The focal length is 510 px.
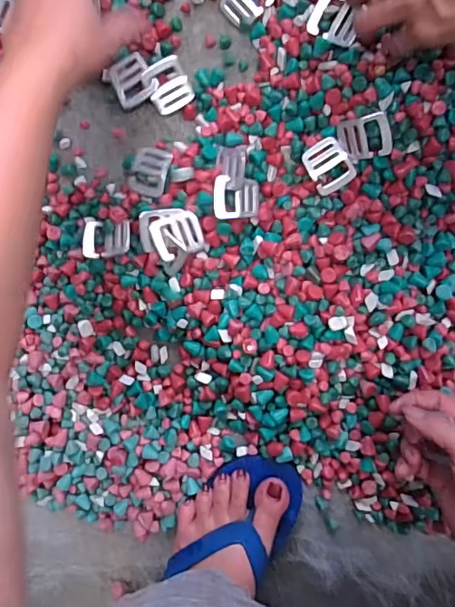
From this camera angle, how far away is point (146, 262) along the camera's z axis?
0.479 metres

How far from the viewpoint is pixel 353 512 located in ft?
1.722

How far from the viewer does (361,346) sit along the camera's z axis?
0.475 meters

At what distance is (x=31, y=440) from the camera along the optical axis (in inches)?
20.38

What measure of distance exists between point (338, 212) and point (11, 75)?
29.1 centimetres

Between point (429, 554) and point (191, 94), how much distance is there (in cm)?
50.2

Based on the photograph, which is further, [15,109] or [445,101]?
[445,101]

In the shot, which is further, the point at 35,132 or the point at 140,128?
the point at 140,128

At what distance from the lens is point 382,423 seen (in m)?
0.483

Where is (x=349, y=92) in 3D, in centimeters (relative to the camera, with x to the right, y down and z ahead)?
(10.5, -18.1, 43.1)

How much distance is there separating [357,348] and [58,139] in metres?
0.348

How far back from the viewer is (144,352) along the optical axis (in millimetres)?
509

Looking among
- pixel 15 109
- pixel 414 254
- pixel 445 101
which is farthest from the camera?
pixel 414 254

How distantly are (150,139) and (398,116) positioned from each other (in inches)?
8.97

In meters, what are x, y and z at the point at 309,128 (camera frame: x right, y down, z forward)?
(0.075, -0.160, 0.458)

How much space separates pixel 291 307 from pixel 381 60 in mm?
223

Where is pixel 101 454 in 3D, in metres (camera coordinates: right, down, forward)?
(-0.125, 0.149, 0.517)

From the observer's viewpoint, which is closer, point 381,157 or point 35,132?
point 35,132

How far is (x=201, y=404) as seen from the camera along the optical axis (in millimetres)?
510

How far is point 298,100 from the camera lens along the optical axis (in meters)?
0.449

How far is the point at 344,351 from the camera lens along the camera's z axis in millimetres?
472

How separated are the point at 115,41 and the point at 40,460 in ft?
1.304

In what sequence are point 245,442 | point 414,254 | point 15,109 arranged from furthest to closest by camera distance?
point 245,442
point 414,254
point 15,109
